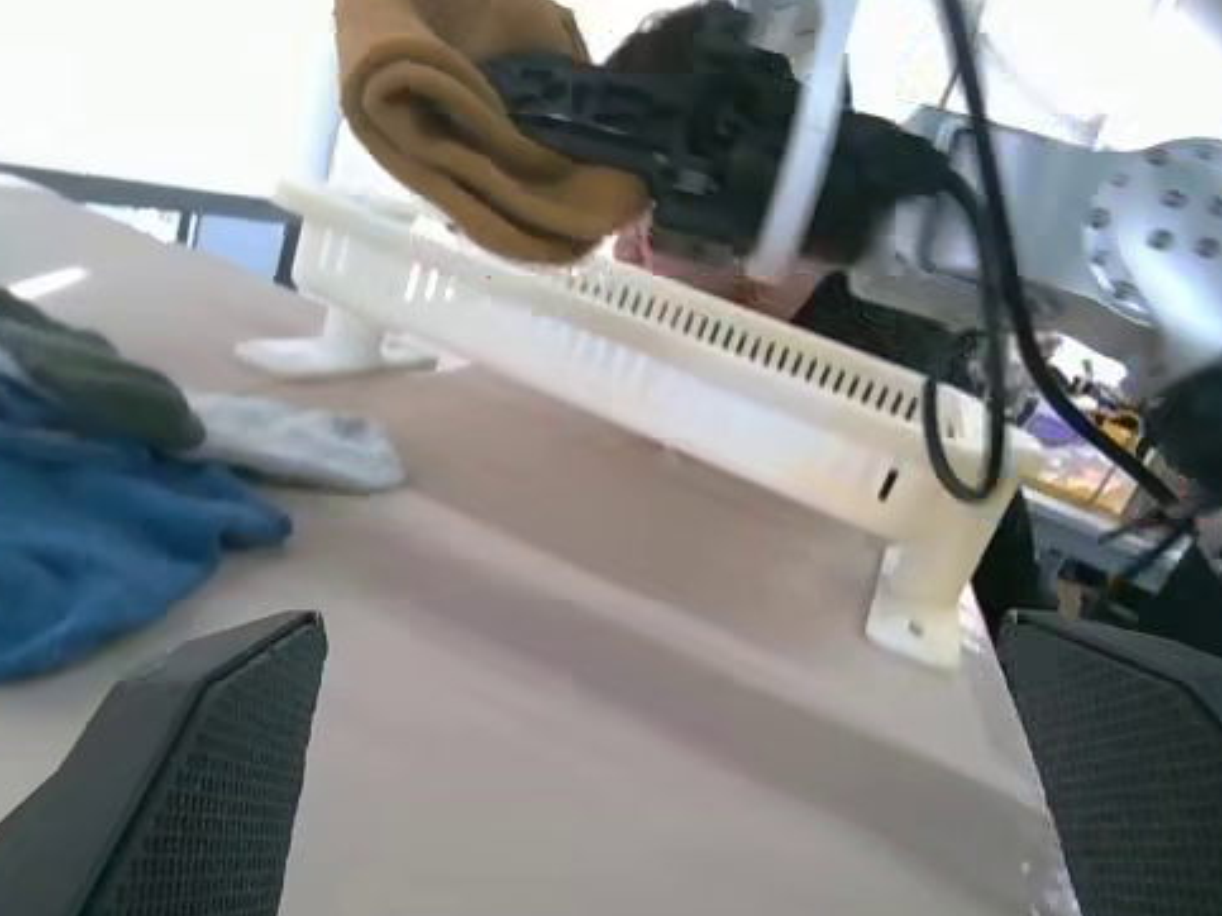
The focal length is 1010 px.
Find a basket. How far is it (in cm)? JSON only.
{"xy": [742, 393], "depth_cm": 40.6}
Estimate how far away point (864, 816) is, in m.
0.313
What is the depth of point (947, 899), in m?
0.287
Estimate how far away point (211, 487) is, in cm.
35.2
